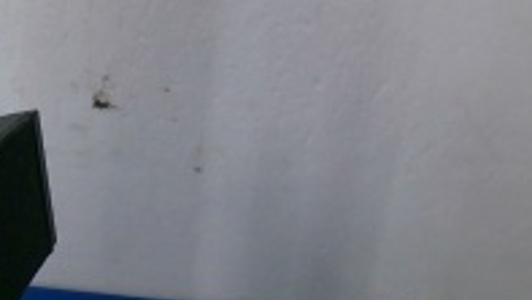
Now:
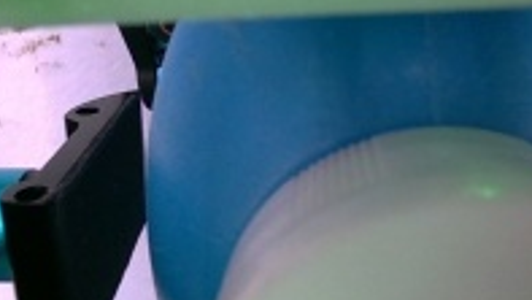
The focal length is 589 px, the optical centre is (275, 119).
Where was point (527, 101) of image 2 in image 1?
out of view
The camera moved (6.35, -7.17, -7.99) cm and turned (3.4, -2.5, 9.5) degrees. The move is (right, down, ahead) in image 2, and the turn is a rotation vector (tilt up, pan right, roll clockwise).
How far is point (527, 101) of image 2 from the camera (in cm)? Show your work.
Match in image 1: out of view, so can't triangulate
Depth ≈ 7.7 cm
